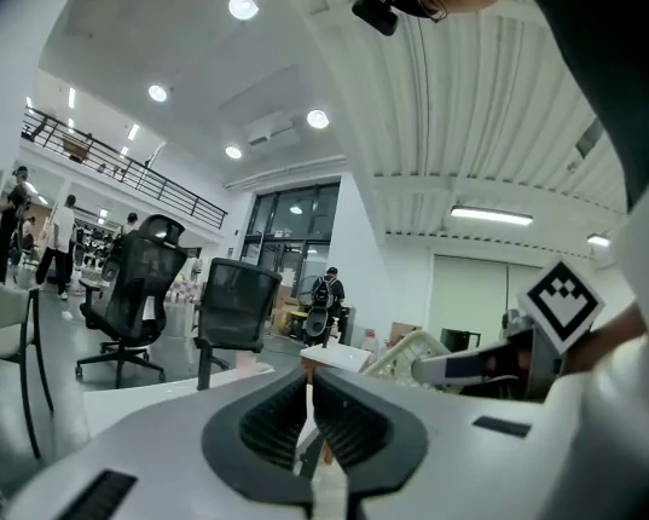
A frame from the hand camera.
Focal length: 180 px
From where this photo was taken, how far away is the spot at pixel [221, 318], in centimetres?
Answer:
I'd estimate 107.4 cm.
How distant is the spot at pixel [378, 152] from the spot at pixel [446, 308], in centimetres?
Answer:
Roughly 317.2 cm in a straight line.
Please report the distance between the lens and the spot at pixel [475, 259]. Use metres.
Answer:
Approximately 3.363 m.
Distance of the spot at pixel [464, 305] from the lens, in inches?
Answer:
It's about 125.9 in away.
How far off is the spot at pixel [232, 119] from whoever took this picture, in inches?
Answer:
168.2 in from the camera.
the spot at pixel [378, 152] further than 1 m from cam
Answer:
Yes.
